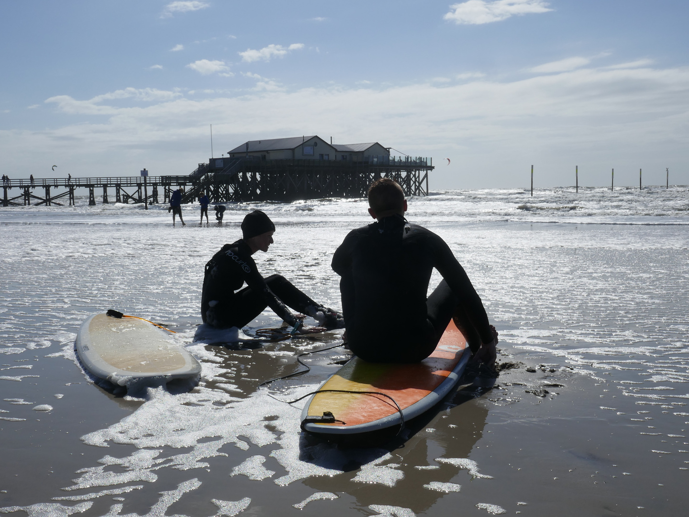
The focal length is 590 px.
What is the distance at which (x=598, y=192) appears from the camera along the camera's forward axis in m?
65.5

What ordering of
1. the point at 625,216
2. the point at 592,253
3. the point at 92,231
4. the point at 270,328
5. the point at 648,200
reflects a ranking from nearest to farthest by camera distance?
the point at 270,328 < the point at 592,253 < the point at 92,231 < the point at 625,216 < the point at 648,200

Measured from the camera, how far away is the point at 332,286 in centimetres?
732

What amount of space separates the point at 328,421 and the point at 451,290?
1284 mm

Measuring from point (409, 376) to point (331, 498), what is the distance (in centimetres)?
116

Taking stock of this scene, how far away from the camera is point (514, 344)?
15.0 ft

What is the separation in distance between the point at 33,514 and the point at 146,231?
56.9ft

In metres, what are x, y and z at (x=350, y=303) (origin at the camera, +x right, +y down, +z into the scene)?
(0.04, 0.27, 3.48)

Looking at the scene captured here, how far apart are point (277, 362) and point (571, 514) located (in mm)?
2532

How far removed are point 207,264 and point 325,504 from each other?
3254mm

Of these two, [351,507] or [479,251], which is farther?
[479,251]

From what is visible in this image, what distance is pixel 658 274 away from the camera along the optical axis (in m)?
7.93

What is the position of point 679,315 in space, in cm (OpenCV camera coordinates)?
(306, 52, 538)

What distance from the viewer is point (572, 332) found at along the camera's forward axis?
491 cm

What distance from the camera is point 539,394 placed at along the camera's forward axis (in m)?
3.44

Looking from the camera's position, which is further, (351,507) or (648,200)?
(648,200)

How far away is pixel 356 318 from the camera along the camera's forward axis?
11.3 feet

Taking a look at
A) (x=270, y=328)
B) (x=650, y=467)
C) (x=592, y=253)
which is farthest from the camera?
(x=592, y=253)

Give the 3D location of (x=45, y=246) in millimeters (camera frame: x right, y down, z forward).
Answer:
(-6636, -271, 12953)

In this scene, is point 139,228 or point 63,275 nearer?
point 63,275

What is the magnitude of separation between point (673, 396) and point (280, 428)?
2.24 metres

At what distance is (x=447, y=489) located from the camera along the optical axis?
2.33 meters

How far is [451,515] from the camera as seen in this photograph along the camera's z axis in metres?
2.13
